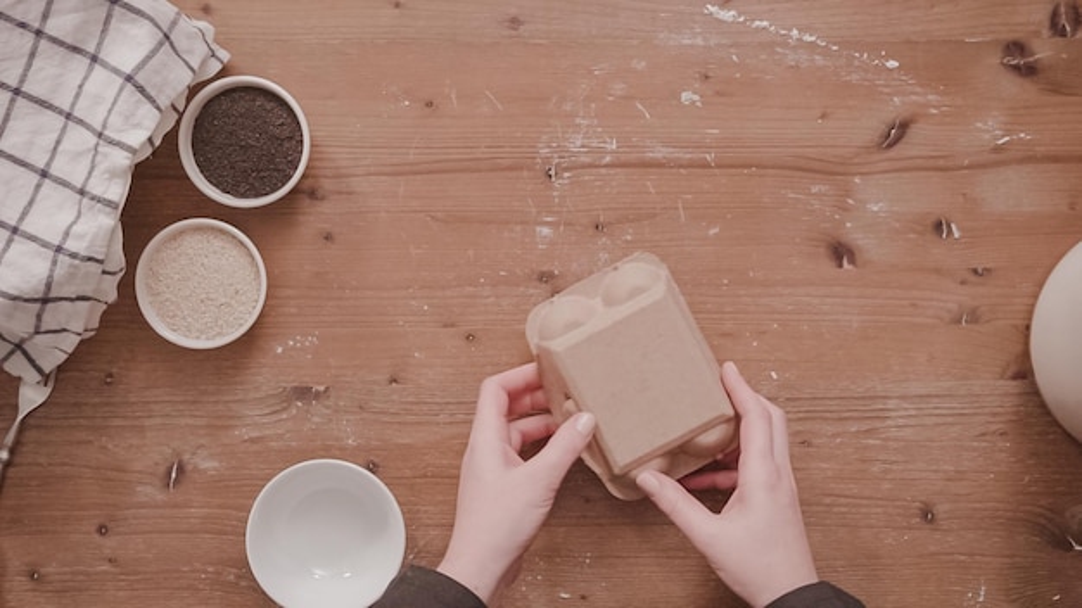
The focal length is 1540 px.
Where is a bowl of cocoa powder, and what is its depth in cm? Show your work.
Location: (244, 142)
Edge pixels: (196, 95), (291, 189)
Span in pixels = √((291 − 196)² + (189 − 95)²) = 134 px
True span ≈ 9.1 cm
Depth = focal length × true span / span in pixels = 1540 × 9.1 / 134 = 104.6 cm
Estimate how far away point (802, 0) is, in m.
1.08
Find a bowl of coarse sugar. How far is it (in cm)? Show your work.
Location: (201, 284)
Edge pixels: (135, 268), (265, 299)
Span in pixels = √((265 − 135)² + (299 − 268)²) = 134 px
True span ≈ 9.1 cm
Depth = focal length × true span / span in pixels = 1540 × 9.1 / 134 = 104.6 cm
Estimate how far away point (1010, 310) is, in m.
1.08
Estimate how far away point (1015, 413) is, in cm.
107.8
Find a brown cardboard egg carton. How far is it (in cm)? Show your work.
Location: (633, 373)
Edge pixels: (583, 280), (687, 472)
Span in pixels = √((687 − 583)² + (472 − 280)²) = 218 px
True span ≈ 14.0 cm
Depth = focal length × true span / span in pixels = 1540 × 14.0 / 218 = 98.9 cm
